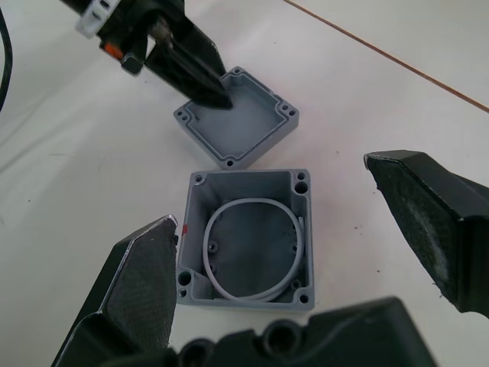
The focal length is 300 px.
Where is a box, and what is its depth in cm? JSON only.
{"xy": [249, 251], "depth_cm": 18.2}
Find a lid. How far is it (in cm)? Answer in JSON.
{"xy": [236, 122], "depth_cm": 22.9}
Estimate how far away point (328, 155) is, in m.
0.217
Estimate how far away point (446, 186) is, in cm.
6.8
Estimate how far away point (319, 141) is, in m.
0.223
